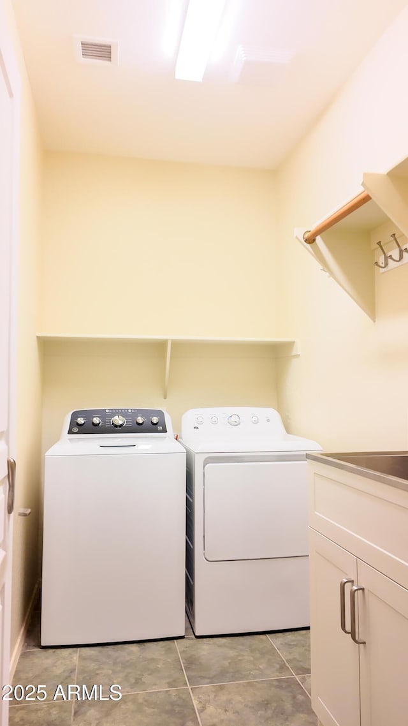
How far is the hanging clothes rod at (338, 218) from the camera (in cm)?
189.2
